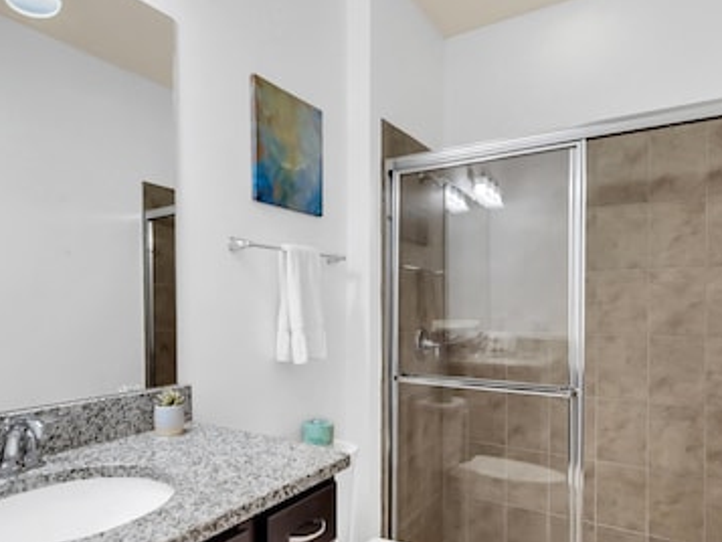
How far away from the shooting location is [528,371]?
214 cm

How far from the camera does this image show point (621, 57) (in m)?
2.56

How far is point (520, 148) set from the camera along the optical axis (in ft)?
7.00

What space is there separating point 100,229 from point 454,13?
6.98 ft

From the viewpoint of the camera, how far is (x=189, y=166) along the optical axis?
1409mm

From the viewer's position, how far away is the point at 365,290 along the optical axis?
2121 millimetres

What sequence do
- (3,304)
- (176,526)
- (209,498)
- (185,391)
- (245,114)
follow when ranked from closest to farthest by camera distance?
(176,526) < (209,498) < (3,304) < (185,391) < (245,114)

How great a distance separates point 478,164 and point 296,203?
844 mm

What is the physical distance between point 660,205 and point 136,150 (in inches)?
85.9

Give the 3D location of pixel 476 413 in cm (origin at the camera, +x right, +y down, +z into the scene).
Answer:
(51, 68, 245)

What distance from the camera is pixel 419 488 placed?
232 cm

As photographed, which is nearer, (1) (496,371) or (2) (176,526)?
(2) (176,526)

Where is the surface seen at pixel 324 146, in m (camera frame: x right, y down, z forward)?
(-0.16, -0.47, 2.04)

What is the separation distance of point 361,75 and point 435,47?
0.77m

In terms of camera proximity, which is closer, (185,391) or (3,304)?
(3,304)

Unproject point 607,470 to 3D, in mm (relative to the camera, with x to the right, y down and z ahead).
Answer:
(1095, 924, 2459)

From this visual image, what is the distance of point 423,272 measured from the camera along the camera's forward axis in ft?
7.75

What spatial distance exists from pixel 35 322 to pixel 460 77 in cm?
245

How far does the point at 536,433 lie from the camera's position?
226 centimetres

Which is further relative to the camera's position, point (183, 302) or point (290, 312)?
point (290, 312)

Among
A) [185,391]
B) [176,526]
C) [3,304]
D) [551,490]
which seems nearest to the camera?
[176,526]

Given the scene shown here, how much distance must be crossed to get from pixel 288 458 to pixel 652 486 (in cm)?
204

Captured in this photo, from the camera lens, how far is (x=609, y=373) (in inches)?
98.5
